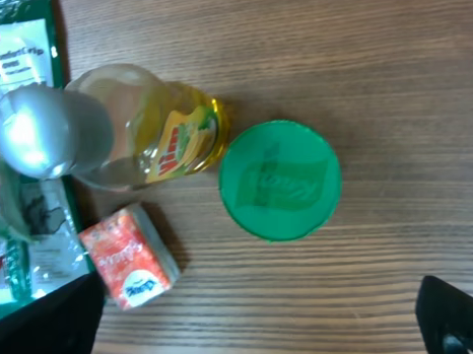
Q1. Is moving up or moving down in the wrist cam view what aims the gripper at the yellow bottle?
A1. up

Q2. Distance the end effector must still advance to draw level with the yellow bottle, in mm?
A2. 84 millimeters

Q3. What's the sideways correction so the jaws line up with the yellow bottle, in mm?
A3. left by 44 millimeters

